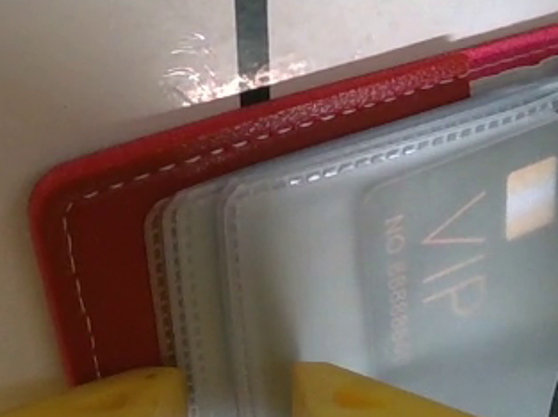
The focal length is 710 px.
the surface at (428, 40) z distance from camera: 3.6 inches
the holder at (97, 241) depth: 3.0 inches
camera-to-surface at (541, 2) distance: 3.9 inches
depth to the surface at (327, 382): 3.3 inches
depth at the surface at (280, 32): 3.1 inches
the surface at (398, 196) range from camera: 3.7 inches
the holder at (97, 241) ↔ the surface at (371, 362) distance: 1.8 inches
